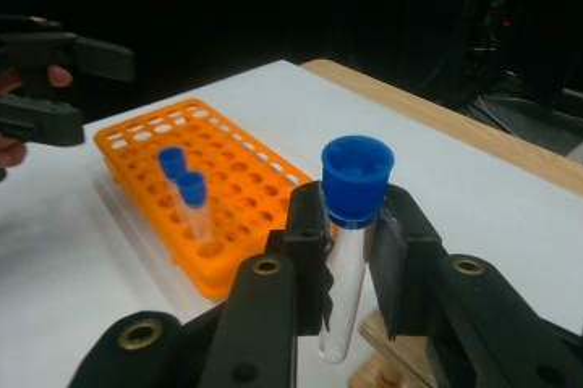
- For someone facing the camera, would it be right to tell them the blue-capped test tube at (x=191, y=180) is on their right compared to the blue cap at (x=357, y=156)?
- Yes
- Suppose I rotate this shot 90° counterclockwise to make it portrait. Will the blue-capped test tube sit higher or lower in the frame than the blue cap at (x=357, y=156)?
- Lower
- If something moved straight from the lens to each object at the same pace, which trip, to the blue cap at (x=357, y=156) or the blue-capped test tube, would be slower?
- The blue-capped test tube
